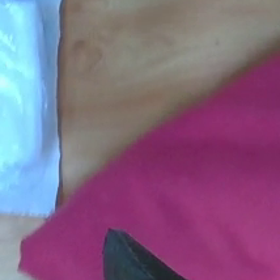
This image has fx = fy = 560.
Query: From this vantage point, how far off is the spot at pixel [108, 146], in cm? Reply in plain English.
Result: From where the picture was taken, the spot at pixel [108, 146] is about 22.3 centimetres away.
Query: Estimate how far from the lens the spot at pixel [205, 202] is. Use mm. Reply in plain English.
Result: Seen from the camera, the spot at pixel [205, 202] lies at a depth of 199 millimetres.
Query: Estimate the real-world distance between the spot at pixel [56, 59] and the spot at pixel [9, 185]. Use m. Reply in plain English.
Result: A straight line from the spot at pixel [56, 59] to the spot at pixel [9, 185] would be 0.054 metres long.
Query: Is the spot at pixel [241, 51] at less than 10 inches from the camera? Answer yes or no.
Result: yes
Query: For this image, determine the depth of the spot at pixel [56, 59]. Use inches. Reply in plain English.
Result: The distance between the lens and the spot at pixel [56, 59] is 8.4 inches.
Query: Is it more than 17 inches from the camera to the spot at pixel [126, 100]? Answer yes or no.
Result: no
